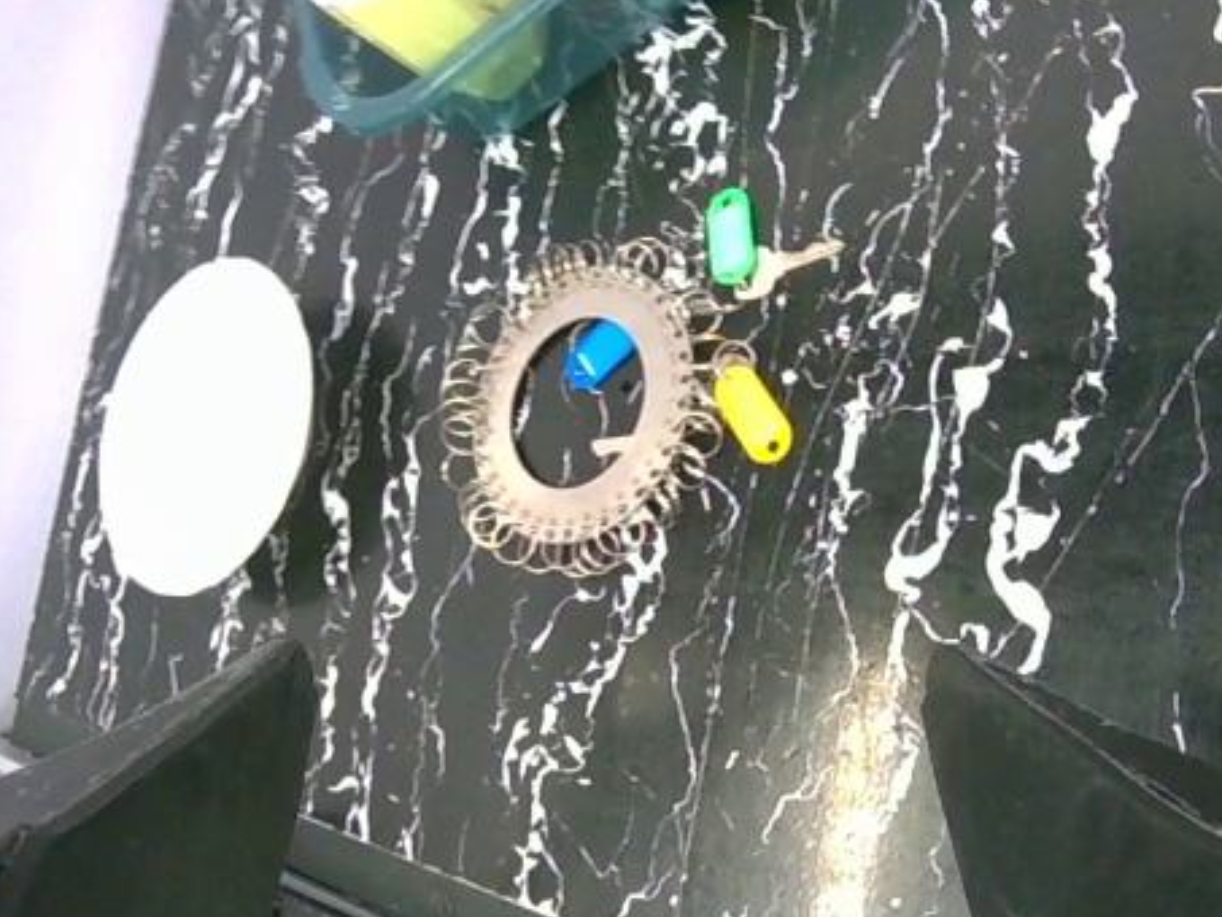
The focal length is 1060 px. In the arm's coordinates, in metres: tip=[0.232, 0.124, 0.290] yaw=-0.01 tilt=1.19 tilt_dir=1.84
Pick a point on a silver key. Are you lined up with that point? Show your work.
Silver key: at (770, 265)
Going straight down, the gripper lands at: (1071, 720)
Offset right in the picture ≈ -0.107 m
Offset up in the picture ≈ 0.204 m
Picture right, in the arm's axes = (cos(yaw), sin(yaw)) = (cos(-0.01), sin(-0.01)) = (1.000, -0.010)
Picture up, in the arm's axes = (-sin(yaw), cos(yaw)) = (0.010, 1.000)
Move = offset right × picture right + offset up × picture up = -0.107 × (1.000, -0.010) + 0.204 × (0.010, 1.000) = (-0.105, 0.205) m
Target = tip + move = (0.232, 0.124) + (-0.105, 0.205) = (0.127, 0.329) m
Distance to move = √((-0.105)² + 0.205²) = 0.230 m
Lined up (within 0.02 m)? 0.230 ≥ 0.02, so no
